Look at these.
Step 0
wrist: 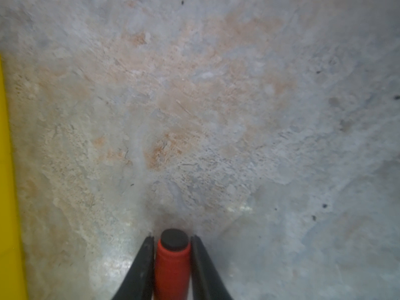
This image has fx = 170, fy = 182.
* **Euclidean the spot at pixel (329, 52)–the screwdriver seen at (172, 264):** 13 centimeters
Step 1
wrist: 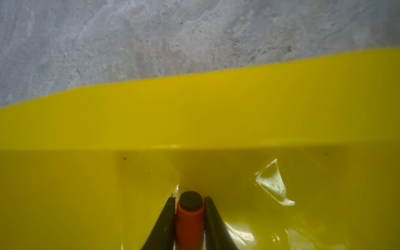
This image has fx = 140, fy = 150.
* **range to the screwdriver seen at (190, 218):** 7 centimeters
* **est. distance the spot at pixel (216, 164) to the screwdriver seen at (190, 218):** 4 centimeters
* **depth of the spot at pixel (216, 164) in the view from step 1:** 10 centimeters
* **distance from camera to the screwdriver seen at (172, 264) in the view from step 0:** 8 centimeters
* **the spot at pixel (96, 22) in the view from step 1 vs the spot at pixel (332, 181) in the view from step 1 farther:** the spot at pixel (96, 22) in the view from step 1
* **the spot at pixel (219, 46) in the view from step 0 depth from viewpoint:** 9 centimeters
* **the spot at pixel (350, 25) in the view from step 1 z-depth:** 8 centimeters
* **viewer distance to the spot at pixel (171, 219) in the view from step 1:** 7 centimeters
